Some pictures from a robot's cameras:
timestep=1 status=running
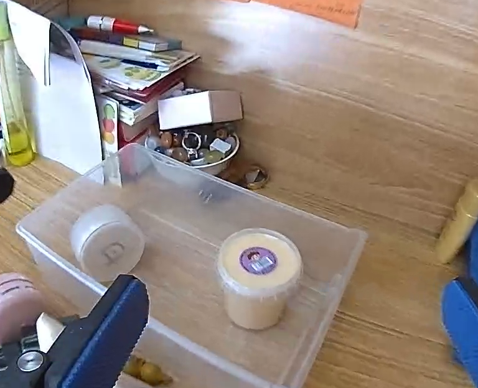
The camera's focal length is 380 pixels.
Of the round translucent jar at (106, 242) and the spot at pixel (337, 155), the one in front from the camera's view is the round translucent jar at (106, 242).
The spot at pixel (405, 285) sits 36.6 cm from the camera.
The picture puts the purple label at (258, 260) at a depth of 29.8 cm.
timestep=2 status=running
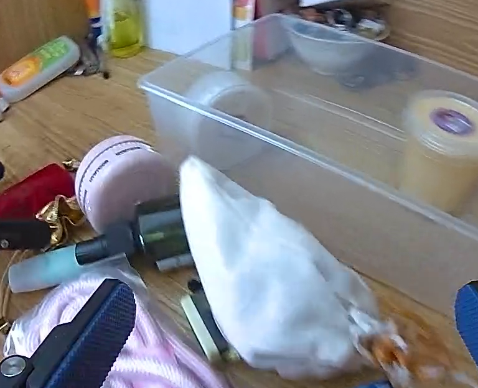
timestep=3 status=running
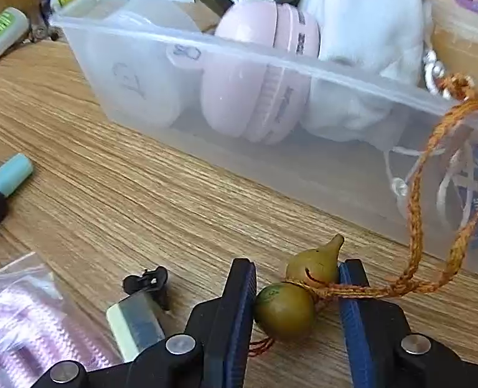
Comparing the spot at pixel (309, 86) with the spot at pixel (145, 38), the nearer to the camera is the spot at pixel (309, 86).
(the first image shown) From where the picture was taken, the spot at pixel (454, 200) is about 39.4 cm away.
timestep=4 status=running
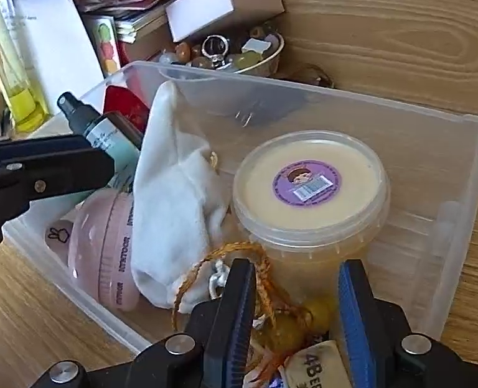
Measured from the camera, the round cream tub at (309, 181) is 16.3 cm away.
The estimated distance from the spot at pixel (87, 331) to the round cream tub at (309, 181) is 15.6 cm.
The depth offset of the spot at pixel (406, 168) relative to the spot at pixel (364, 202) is 5.1 cm.
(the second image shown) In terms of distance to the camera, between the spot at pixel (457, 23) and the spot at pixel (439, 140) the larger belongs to the spot at pixel (457, 23).
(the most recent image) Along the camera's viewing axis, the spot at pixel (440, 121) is 16.6 cm out.
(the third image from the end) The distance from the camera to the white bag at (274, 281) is 12.9 cm.
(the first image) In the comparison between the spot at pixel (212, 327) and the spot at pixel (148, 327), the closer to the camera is the spot at pixel (148, 327).
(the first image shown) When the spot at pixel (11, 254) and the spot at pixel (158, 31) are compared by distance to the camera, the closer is the spot at pixel (11, 254).
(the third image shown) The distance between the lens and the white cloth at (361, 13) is 11.7 cm.
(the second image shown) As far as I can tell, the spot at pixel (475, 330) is 8.3 cm from the camera.
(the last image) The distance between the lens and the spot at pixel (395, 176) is 20.5 cm.
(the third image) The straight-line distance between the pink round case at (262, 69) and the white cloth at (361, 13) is 4.3 cm.
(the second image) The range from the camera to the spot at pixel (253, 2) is 34.5 cm.
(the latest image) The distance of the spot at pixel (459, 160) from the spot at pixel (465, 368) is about 14.2 cm.
